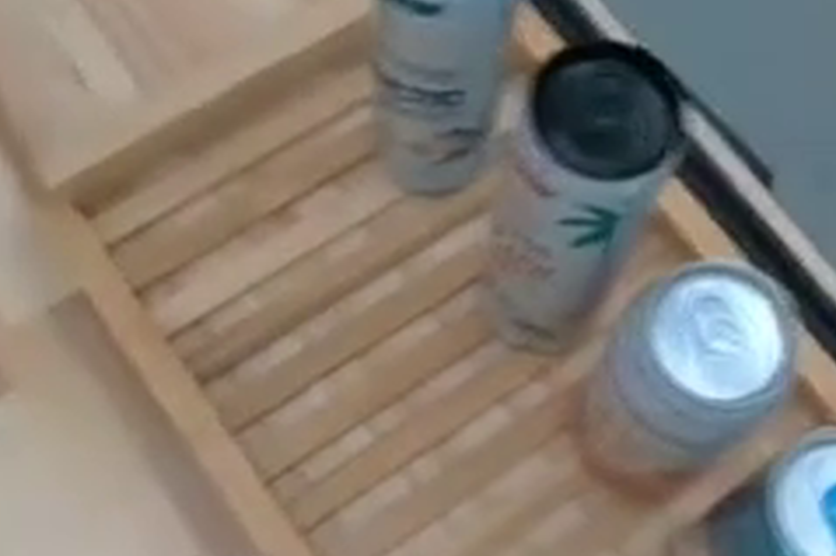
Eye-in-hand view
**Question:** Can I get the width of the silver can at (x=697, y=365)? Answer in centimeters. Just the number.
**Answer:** 6.0

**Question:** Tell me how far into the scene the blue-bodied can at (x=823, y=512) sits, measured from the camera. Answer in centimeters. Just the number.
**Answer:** 36.6

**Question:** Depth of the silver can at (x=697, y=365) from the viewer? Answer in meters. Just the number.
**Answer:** 0.390

